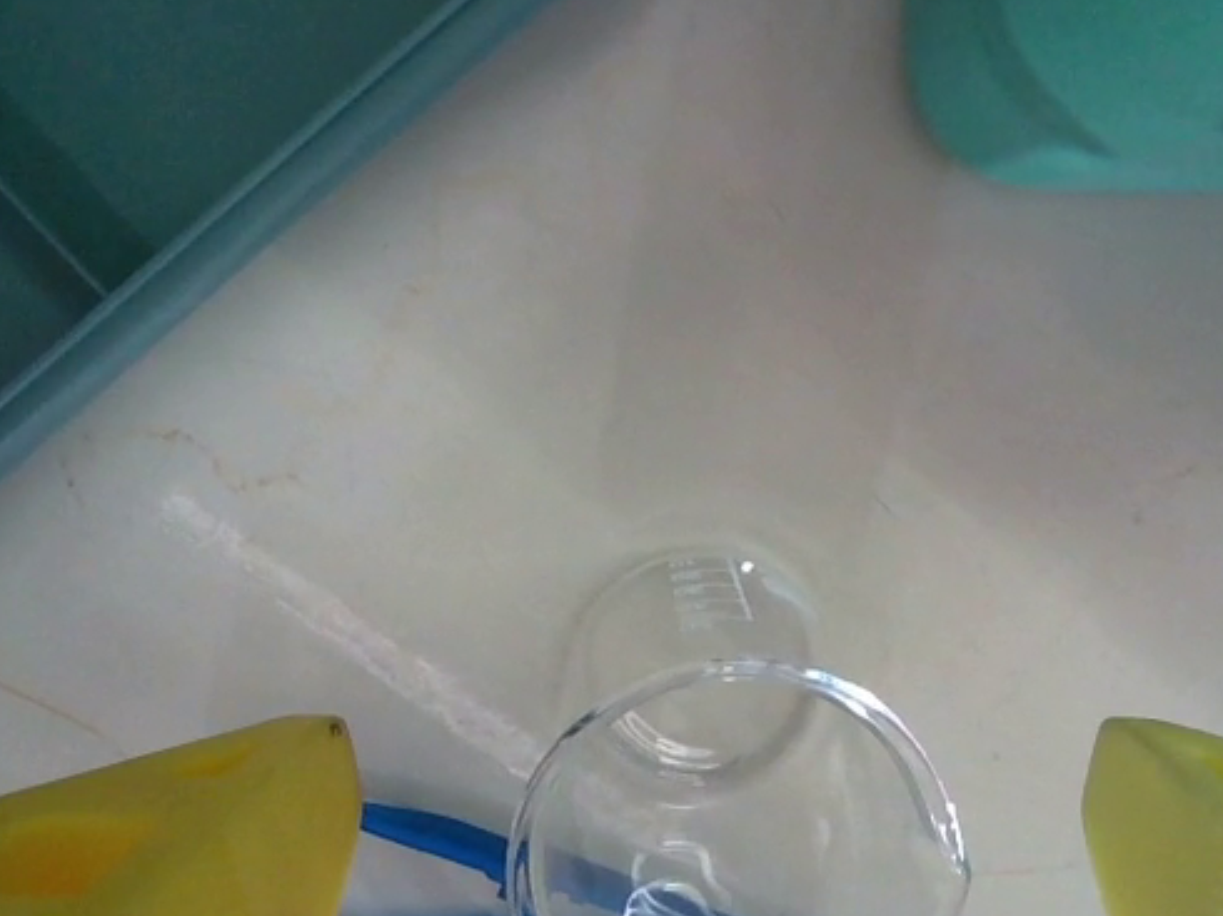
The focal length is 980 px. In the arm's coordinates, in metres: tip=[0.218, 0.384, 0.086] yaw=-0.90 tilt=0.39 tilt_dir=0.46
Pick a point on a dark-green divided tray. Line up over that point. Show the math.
Dark-green divided tray: pixel (141, 93)
Spot straight below the gripper: (687, 584)
Offset right in the picture ≈ -0.084 m
Offset up in the picture ≈ 0.078 m
Picture right, in the arm's axes = (cos(yaw), sin(yaw)) = (cos(-0.90), sin(-0.90)) = (0.622, -0.783)
Picture up, in the arm's axes = (-sin(yaw), cos(yaw)) = (0.783, 0.622)
Move = offset right × picture right + offset up × picture up = -0.084 × (0.622, -0.783) + 0.078 × (0.783, 0.622) = (0.009, 0.114) m
Target = tip + move = (0.218, 0.384) + (0.009, 0.114) = (0.227, 0.498) m
Distance to move = √(0.009² + 0.114²) = 0.114 m
Lined up to begin with (within 0.02 m)? 0.114 ≥ 0.02, so no
